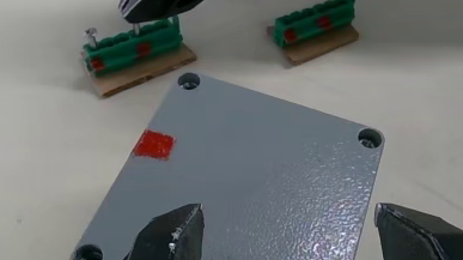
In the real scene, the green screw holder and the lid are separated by 12 centimetres, point to point.
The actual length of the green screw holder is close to 5 centimetres.
